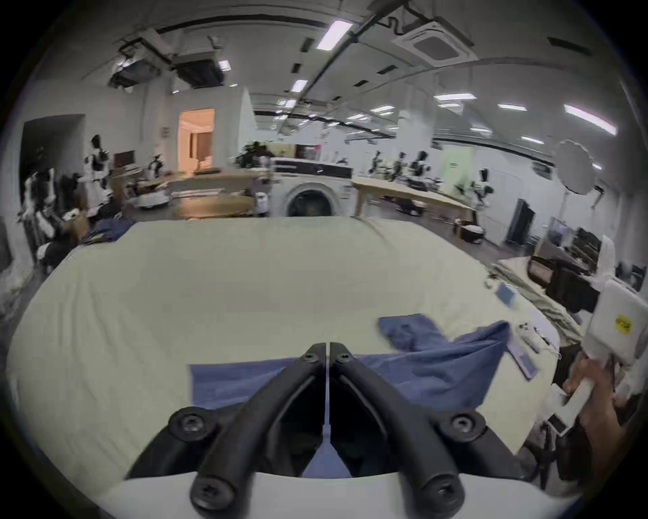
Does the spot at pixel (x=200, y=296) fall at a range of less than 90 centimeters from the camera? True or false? True
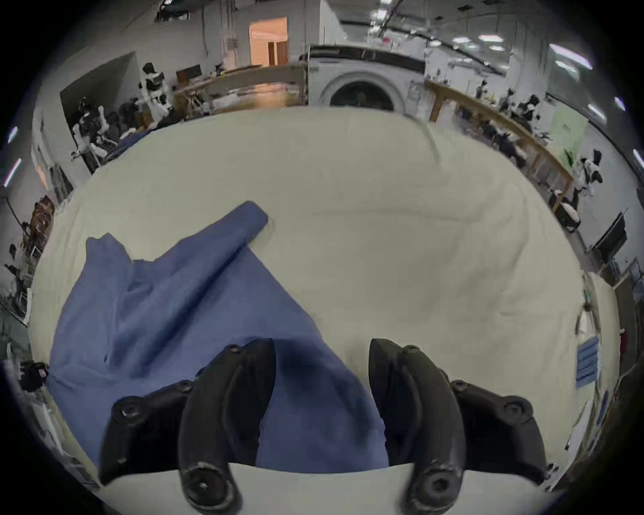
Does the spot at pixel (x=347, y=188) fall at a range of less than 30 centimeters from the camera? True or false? True
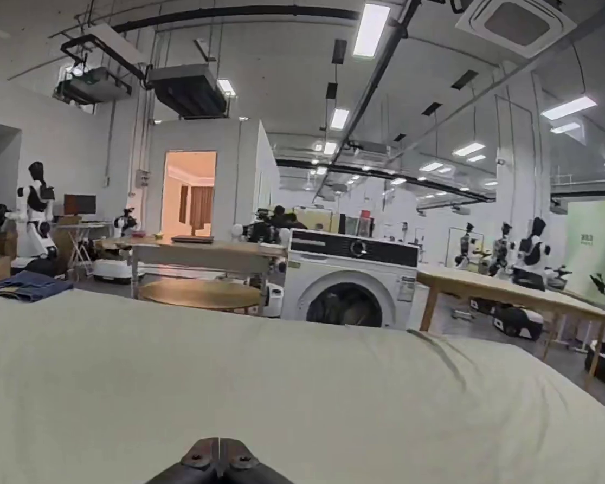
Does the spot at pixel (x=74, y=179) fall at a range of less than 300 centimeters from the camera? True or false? False
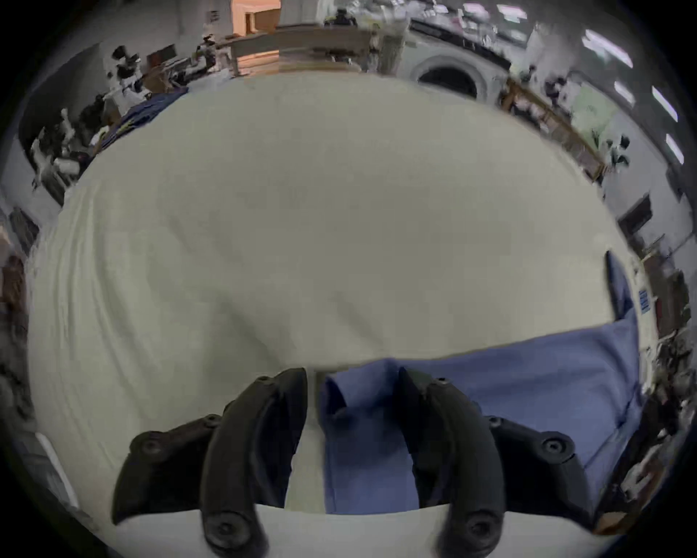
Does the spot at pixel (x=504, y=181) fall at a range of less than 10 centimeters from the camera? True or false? False
